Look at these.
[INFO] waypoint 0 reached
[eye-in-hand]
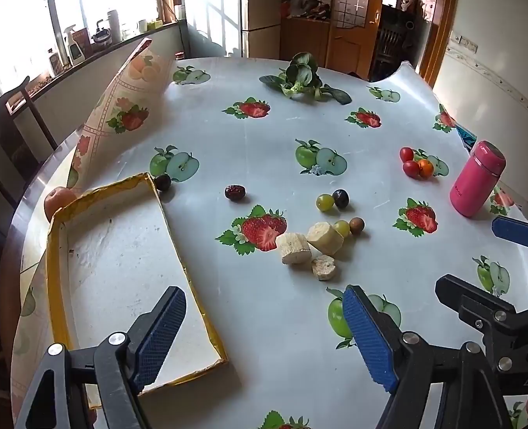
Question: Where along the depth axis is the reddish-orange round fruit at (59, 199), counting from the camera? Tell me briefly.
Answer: Around 28.7 cm.

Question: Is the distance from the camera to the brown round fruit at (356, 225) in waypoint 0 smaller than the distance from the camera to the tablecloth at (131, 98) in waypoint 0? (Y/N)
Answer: Y

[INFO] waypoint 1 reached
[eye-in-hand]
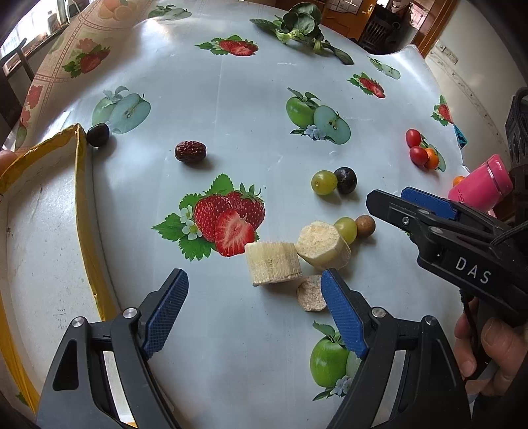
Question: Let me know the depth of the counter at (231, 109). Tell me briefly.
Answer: 20.7 cm from the camera.

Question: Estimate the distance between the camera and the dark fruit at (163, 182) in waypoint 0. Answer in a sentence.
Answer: It's roughly 35.3 cm from the lens.

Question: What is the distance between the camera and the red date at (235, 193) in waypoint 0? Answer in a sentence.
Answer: It's 34.3 cm away.

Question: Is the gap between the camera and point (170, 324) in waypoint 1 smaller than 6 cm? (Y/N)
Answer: N

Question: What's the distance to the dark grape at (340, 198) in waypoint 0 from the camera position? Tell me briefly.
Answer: Roughly 33.7 cm from the viewpoint.

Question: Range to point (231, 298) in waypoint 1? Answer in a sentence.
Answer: Point (231, 298) in waypoint 1 sits about 14.8 cm away.

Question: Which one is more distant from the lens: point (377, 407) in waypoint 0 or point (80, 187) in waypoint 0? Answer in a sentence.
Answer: Point (80, 187) in waypoint 0 lies farther out.

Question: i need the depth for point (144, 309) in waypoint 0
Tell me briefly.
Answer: Roughly 24.7 cm.

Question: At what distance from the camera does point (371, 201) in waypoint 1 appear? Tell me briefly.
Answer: 12.3 cm or so.

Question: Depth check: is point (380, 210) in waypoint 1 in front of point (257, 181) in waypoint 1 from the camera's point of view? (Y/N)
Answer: Y

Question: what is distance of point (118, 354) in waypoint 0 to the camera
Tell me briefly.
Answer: Estimated at 6.4 cm.

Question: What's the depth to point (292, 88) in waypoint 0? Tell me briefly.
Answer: About 47.4 cm.

